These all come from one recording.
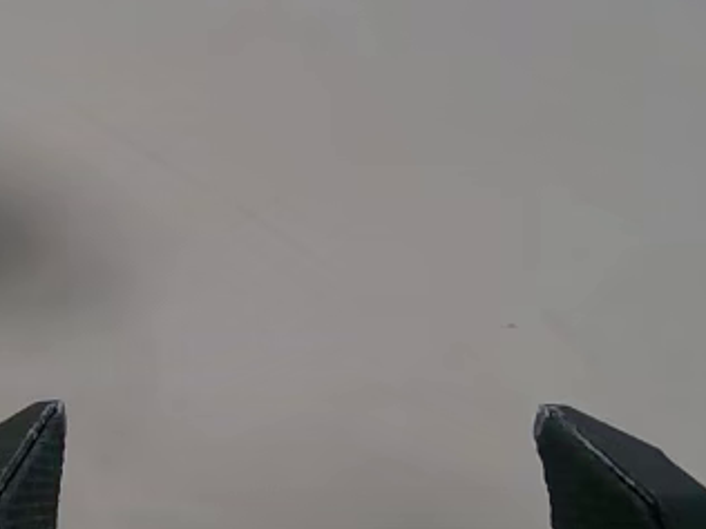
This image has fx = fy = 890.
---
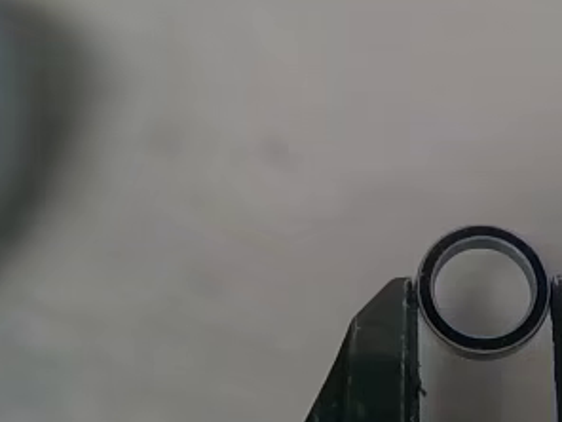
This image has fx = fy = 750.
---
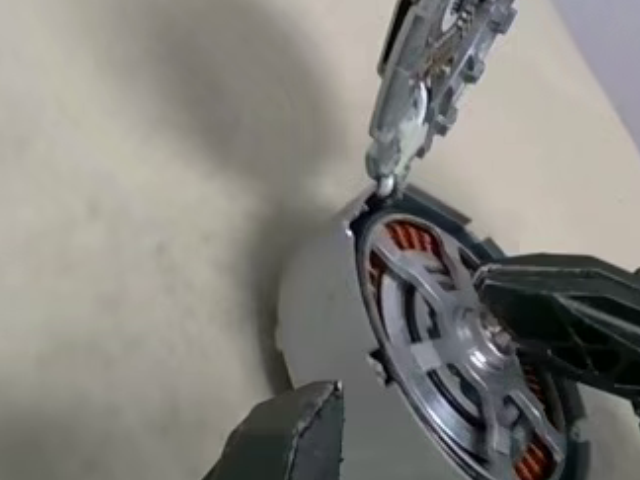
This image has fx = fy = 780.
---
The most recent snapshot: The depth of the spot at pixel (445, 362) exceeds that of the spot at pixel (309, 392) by 6.2 cm.
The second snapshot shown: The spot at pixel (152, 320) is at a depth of 14.2 cm.
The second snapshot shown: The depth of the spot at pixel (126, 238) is 15.3 cm.
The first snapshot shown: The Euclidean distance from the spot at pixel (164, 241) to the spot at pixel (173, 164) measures 3.3 cm.
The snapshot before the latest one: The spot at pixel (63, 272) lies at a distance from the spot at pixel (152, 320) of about 2.2 cm.
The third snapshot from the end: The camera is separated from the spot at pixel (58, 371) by 19.9 cm.
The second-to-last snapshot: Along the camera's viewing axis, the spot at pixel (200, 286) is 14.3 cm out.
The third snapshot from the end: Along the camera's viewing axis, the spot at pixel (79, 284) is 21.9 cm out.
